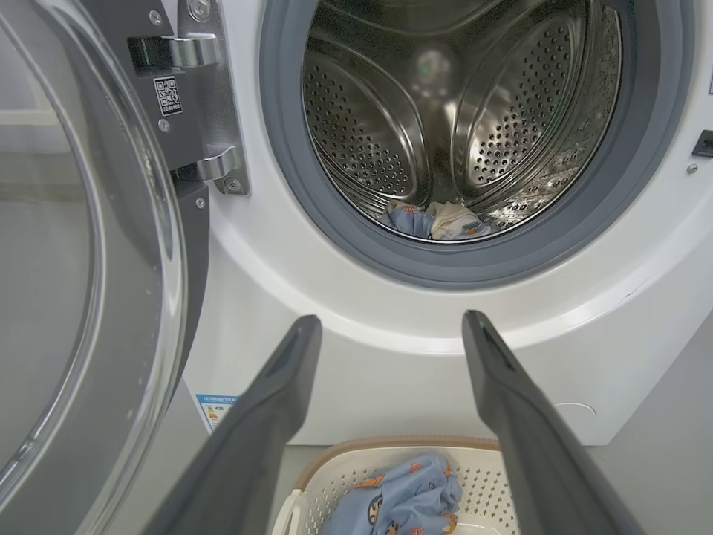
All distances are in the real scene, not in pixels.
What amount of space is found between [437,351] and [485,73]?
15.21 inches

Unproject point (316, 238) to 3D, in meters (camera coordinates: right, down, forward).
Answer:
(-0.034, -0.025, 0.316)

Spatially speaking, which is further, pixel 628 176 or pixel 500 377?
pixel 628 176

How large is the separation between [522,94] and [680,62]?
290 mm

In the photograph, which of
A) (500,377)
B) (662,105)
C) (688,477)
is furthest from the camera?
(688,477)

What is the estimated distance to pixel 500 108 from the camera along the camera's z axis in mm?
503

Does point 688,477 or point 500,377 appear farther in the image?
point 688,477

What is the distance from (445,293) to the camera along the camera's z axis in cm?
35.0

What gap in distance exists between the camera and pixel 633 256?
30.7 cm

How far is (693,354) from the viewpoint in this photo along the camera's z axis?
0.618 metres

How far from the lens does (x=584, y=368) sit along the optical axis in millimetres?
381

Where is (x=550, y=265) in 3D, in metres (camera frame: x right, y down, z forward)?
(0.182, -0.002, 0.322)

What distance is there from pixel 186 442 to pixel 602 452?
1.861 feet

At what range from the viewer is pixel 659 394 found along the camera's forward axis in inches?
21.74

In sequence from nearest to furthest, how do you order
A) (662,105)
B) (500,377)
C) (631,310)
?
(500,377) → (662,105) → (631,310)

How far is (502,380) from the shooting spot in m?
0.075

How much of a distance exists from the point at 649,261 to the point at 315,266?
12.17 inches

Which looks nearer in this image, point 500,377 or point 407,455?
point 500,377

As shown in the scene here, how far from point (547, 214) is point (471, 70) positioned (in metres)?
0.261

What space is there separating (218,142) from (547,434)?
0.265m

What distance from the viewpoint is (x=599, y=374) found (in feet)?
1.270

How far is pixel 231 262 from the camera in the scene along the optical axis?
0.309 m

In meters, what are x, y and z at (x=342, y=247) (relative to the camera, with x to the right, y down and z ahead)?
(-0.013, -0.017, 0.319)
